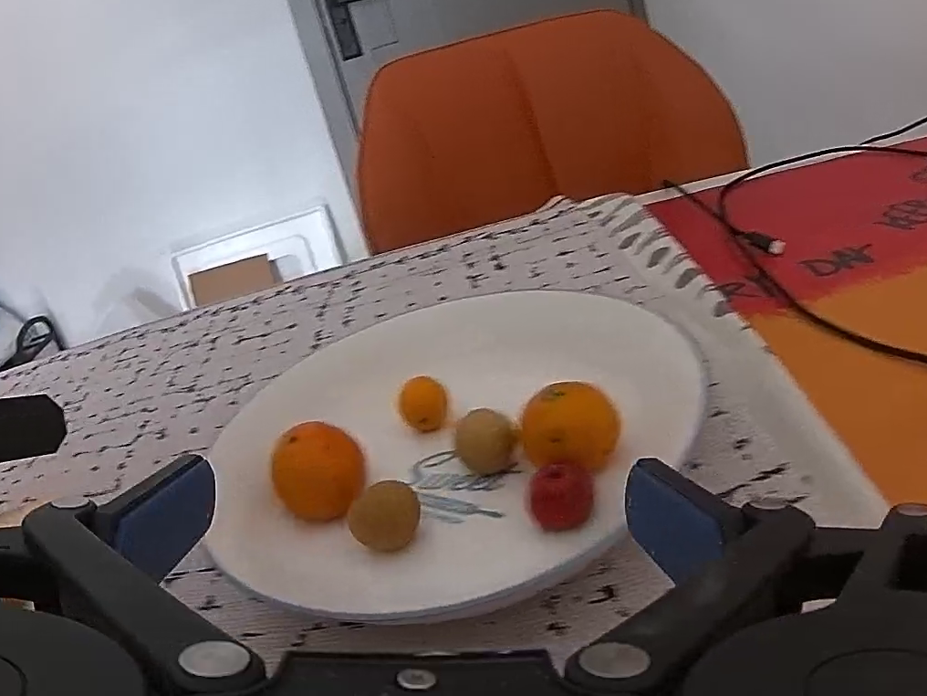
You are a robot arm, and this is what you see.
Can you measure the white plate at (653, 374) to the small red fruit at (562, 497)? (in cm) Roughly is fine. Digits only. 7
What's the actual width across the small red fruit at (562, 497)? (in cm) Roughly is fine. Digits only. 2
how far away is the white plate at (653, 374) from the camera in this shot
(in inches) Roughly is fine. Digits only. 10
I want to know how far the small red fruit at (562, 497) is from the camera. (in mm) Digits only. 224
